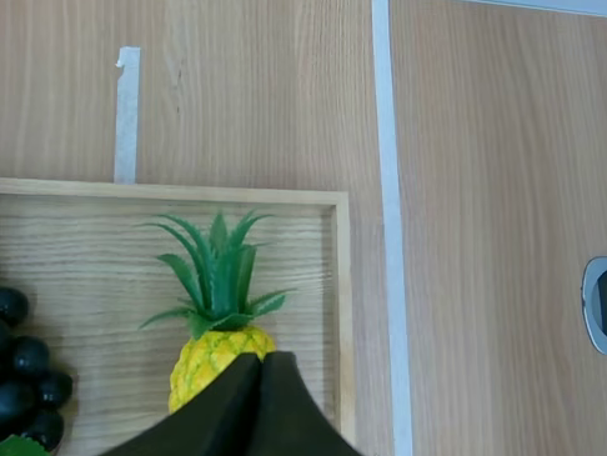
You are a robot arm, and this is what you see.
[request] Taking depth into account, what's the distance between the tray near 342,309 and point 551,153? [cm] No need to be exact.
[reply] 20 centimeters
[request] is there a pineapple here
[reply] Yes
